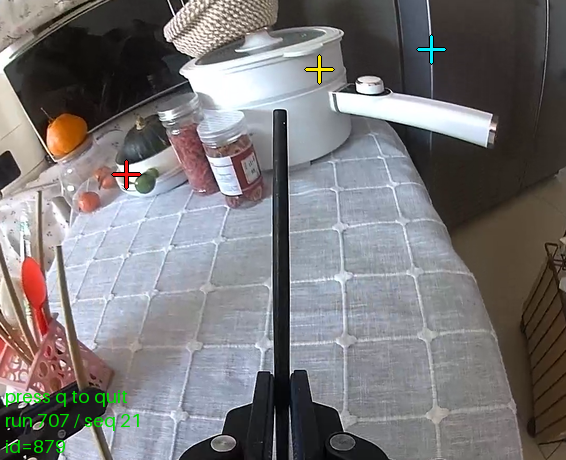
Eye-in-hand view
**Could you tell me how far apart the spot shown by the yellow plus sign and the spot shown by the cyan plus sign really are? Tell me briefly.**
About 19 centimetres apart.

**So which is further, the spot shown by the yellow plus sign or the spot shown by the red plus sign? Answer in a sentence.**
That would be the spot shown by the red plus sign.

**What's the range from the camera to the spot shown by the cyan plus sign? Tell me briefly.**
Roughly 39 centimetres.

